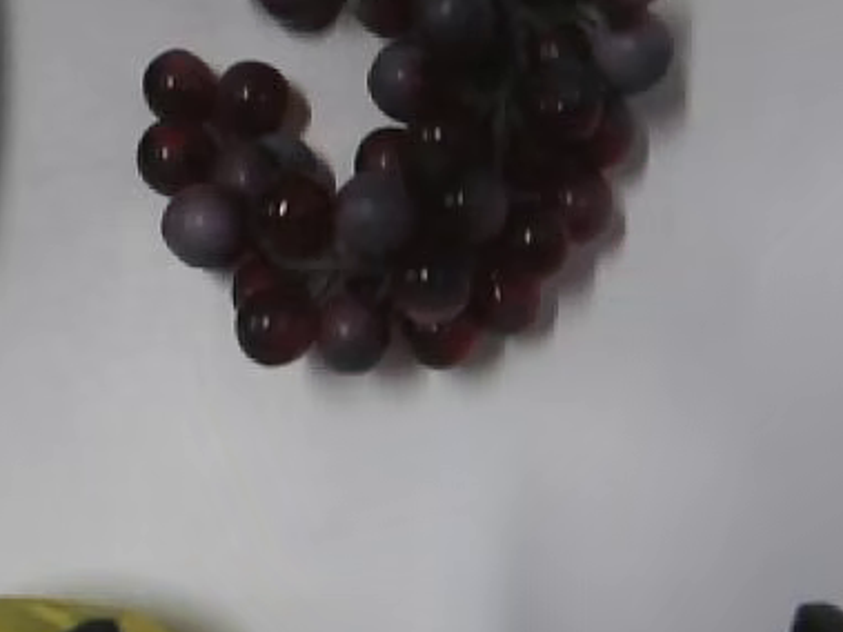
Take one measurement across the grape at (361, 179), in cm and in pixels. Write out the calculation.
Real size ≈ 11.7 cm
Edge pixels: (143, 179), (615, 179)
Size in the image = 615 - 143 = 472 px
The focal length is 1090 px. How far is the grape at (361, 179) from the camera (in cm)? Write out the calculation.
Distance = focal length × real size / size in the image = 1090 × 11.7 / 472 = 27.0 cm
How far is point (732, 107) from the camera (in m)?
0.286
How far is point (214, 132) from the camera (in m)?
0.275
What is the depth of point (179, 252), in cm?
27.0
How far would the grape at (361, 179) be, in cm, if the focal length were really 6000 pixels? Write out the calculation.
Distance = focal length × real size / size in the image = 6000 × 11.7 / 472 = 148.7 cm
